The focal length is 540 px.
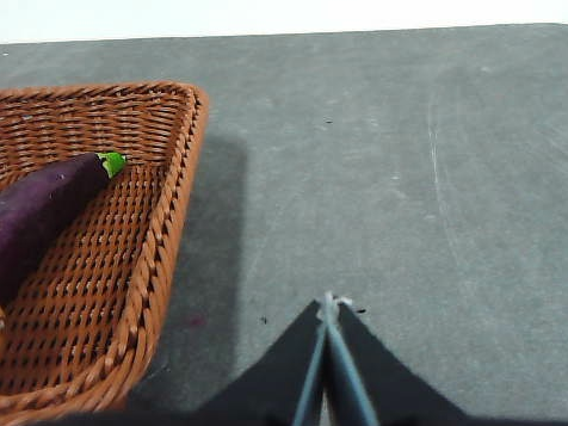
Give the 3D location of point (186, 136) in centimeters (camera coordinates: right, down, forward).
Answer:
(-6.1, -4.8, 34.6)

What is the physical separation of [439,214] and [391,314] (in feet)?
0.344

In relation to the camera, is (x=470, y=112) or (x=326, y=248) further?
(x=470, y=112)

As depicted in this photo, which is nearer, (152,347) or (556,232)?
(152,347)

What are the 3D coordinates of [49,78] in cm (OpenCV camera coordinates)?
(-25.7, -14.9, 62.1)

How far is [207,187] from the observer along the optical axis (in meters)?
0.412

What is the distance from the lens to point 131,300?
22.5 centimetres

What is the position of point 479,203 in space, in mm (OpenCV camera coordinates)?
(139, -7, 374)

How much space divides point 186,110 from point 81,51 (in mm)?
387

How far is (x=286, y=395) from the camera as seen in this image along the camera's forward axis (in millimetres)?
84

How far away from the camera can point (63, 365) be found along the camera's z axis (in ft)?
0.862

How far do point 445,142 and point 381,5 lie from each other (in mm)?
328

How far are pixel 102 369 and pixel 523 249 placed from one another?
25.4 cm

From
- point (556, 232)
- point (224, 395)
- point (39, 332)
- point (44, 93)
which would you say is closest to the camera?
point (224, 395)

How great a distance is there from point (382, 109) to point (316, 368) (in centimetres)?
44.5

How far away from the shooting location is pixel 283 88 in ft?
1.866

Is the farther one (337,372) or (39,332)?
(39,332)

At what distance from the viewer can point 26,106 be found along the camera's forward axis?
40.1cm

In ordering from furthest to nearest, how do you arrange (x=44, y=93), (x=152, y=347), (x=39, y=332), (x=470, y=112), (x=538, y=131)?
(x=470, y=112), (x=538, y=131), (x=44, y=93), (x=39, y=332), (x=152, y=347)

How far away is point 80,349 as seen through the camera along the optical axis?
0.270 meters

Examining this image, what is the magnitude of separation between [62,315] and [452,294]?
210mm

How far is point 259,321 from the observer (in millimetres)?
295

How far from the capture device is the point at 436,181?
40.1cm
